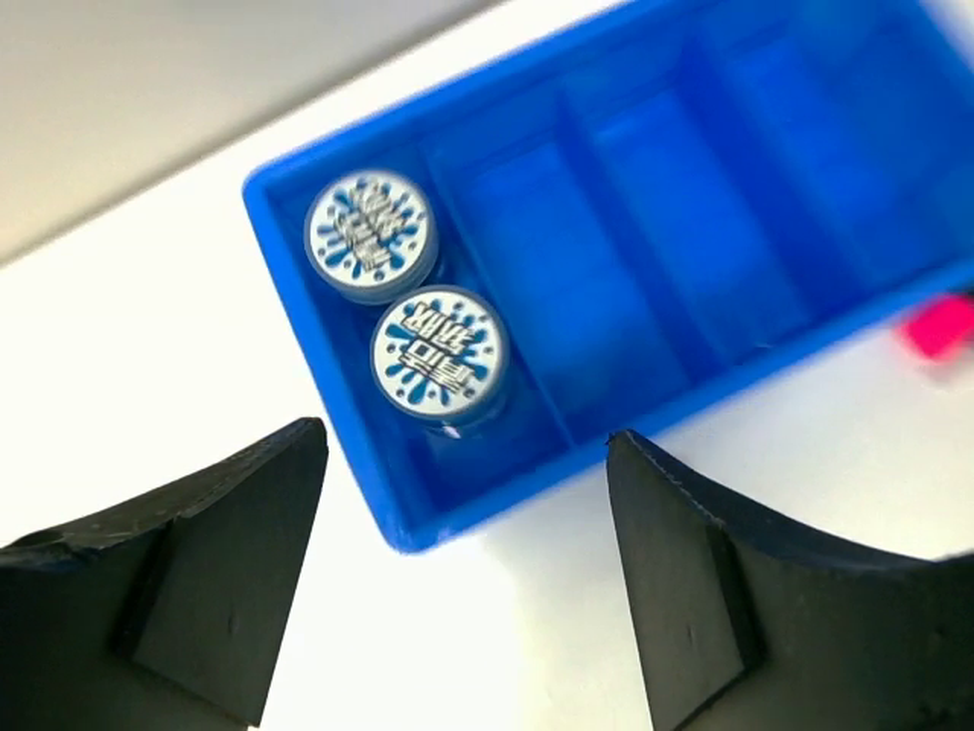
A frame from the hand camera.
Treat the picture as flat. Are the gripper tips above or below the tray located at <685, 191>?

In the picture, the gripper tips are below the tray located at <685, 191>.

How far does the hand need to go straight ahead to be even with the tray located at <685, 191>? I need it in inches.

Ignoring sideways offset, the tray located at <685, 191> is ahead of the fingertips along the tool axis by 9.2 in.

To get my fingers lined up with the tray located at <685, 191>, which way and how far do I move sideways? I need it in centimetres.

Relative to the jaws, the side-to-side position of the tray located at <685, 191> is 12.5 cm to the right.

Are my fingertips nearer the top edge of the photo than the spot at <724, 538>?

Yes.

